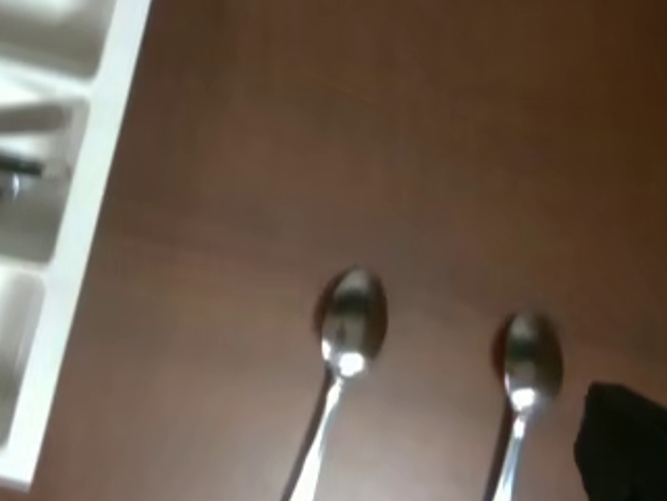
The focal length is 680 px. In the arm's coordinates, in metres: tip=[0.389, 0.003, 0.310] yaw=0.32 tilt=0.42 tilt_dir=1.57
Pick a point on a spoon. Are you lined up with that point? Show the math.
Spoon: pixel (354, 317)
Spot straight below the gripper: (177, 207)
Error right in the picture: about 0.110 m
Error up in the picture: about -0.068 m
Picture right, in the arm's axes = (cos(yaw), sin(yaw)) = (cos(0.32), sin(0.32)) = (0.949, 0.315)
Picture up, in the arm's axes = (-sin(yaw), cos(yaw)) = (-0.315, 0.949)
Move = error right * picture right + error up * picture up = 0.110 * (0.949, 0.315) + (-0.068) * (-0.315, 0.949) = (0.126, -0.030) m
New position = tip + move = (0.389, 0.003) + (0.126, -0.030) = (0.515, -0.027) m
Distance to move = sqrt(0.126^2 + (-0.030)^2) = 0.130 m
Lined up (within 0.02 m)? 0.130 >= 0.02, so no
